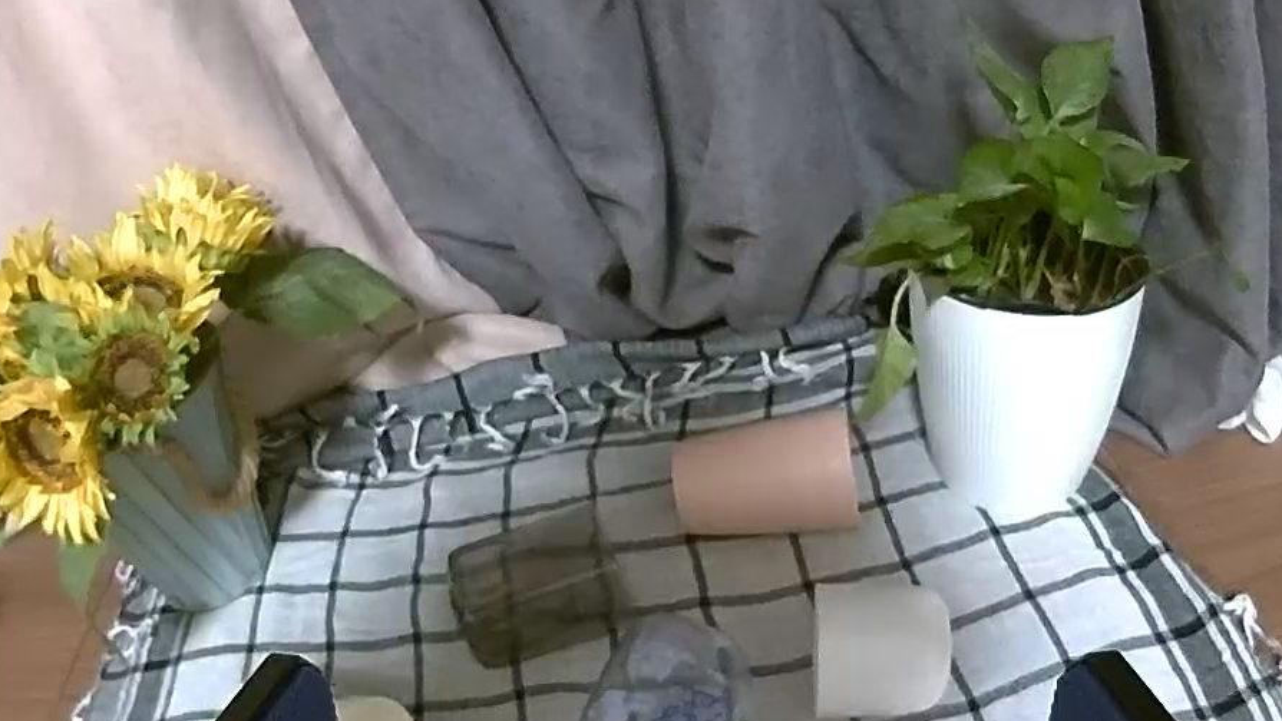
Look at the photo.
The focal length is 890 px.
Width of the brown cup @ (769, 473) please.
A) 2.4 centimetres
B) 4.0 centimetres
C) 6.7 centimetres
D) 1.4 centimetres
C
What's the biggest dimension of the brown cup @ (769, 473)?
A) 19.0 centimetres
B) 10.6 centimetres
B
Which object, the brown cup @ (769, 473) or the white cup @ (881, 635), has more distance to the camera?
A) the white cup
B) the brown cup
B
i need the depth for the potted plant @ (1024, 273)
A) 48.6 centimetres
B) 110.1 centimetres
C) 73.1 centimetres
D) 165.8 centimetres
A
